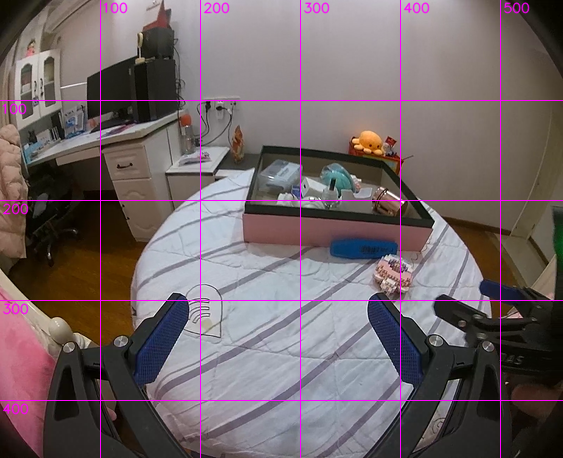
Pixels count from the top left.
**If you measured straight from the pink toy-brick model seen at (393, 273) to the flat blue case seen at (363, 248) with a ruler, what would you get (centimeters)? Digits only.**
5.7

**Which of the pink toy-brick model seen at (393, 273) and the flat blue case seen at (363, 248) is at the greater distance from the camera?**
flat blue case

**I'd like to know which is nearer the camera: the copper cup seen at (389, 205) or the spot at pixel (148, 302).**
spot at pixel (148, 302)

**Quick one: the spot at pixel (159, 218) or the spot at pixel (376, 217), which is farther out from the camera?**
spot at pixel (159, 218)

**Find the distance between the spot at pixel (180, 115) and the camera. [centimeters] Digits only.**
112.1

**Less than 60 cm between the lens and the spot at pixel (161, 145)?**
no

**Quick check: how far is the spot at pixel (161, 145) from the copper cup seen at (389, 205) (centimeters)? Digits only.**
114.5

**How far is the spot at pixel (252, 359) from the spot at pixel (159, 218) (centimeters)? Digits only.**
117.3

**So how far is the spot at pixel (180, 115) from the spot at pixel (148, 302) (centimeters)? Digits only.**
130.2

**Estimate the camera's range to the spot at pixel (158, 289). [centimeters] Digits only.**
21.8

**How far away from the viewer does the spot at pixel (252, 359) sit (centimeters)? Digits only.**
17.1

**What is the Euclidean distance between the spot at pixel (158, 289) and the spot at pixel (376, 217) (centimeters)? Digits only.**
28.3

